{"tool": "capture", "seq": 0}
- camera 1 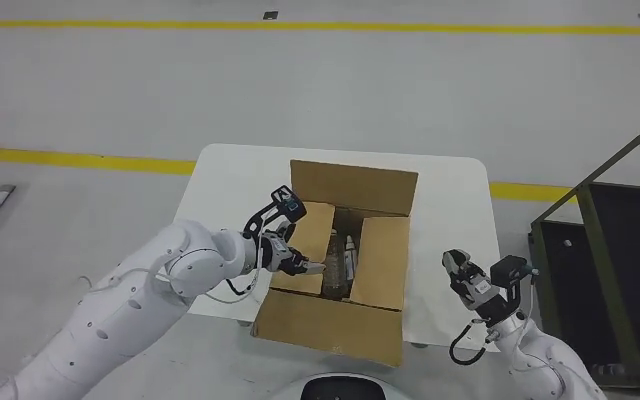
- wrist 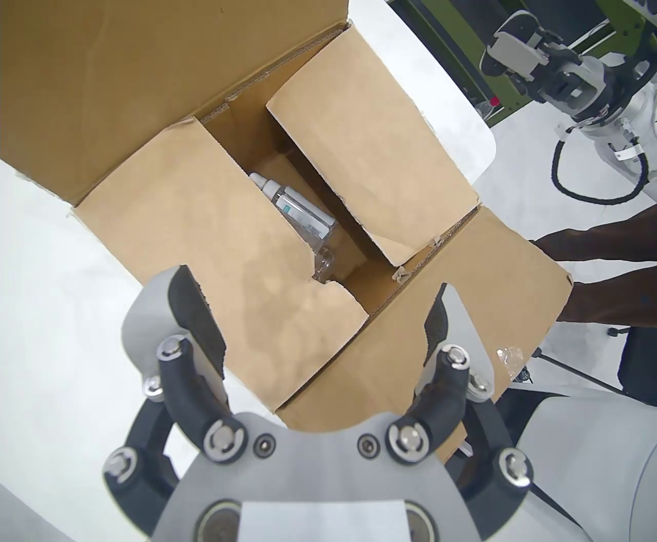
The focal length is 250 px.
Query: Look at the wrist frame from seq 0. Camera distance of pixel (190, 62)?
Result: Pixel (190, 62) sits about 0.165 m away.
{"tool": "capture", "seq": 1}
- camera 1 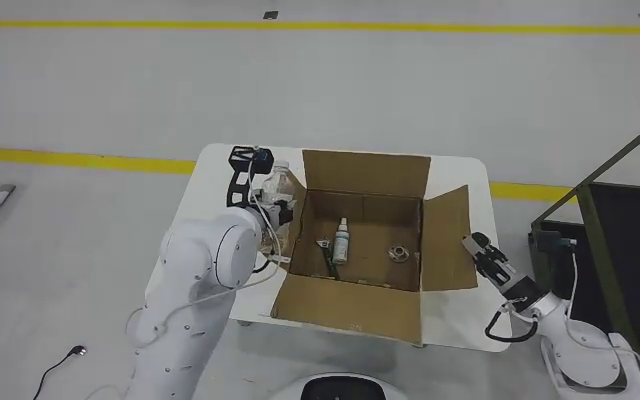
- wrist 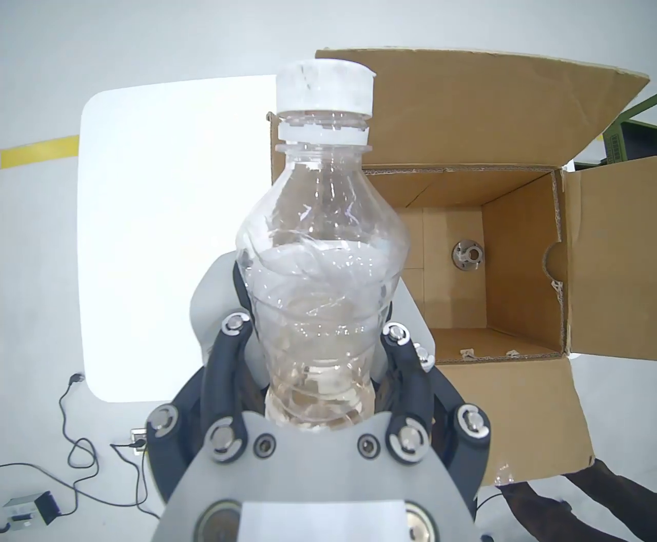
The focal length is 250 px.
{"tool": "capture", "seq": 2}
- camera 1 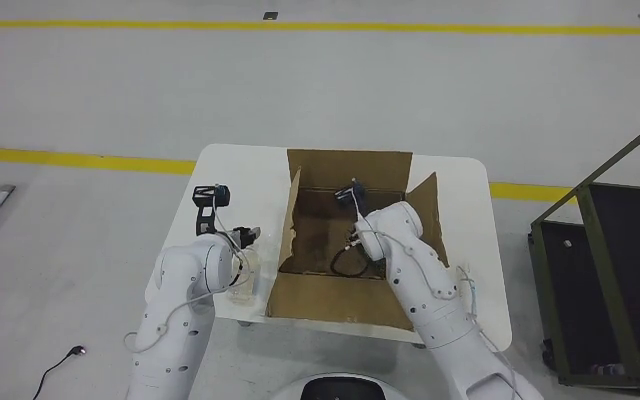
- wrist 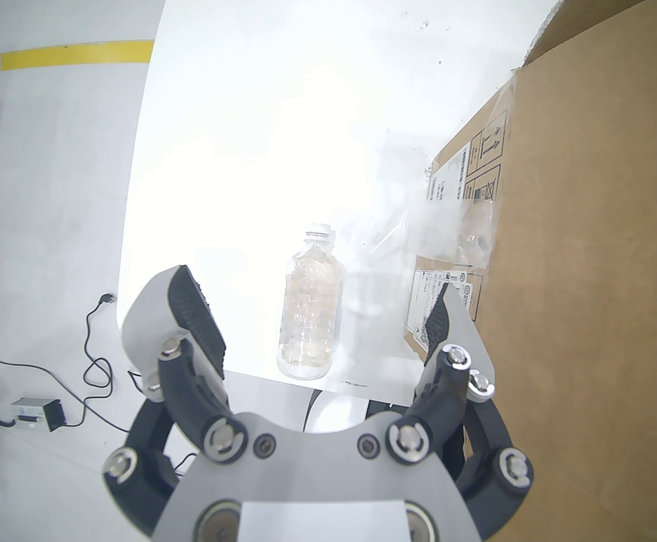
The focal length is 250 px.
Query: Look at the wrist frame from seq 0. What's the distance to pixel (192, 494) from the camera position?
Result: It's 0.049 m away.
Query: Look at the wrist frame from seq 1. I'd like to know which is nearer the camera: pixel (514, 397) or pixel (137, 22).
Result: It looks like pixel (514, 397) is nearer.
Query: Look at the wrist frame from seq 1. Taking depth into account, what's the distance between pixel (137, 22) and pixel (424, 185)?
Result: 1.654 m
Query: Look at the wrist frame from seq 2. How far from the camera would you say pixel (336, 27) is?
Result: Close to 0.299 m.
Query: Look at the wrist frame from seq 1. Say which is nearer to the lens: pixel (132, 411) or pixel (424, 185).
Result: Should be pixel (424, 185).
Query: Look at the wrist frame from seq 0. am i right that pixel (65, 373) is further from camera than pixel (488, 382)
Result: yes
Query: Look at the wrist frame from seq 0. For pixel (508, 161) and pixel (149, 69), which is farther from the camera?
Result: Pixel (508, 161) lies farther out.
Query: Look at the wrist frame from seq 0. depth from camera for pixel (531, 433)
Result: That's 0.379 m.
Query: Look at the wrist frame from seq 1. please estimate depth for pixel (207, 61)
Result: I'd estimate 1.054 m.
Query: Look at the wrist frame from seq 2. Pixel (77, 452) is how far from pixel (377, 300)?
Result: I get 1.662 m.
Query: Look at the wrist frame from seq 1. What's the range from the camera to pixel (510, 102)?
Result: Maybe 0.203 m.
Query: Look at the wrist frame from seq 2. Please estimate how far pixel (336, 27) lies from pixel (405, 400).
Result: Approximately 0.505 m.
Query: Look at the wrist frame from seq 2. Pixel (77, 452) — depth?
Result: Pixel (77, 452) sits about 1.057 m away.
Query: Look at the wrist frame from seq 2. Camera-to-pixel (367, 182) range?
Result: Roughly 0.315 m from the viewpoint.
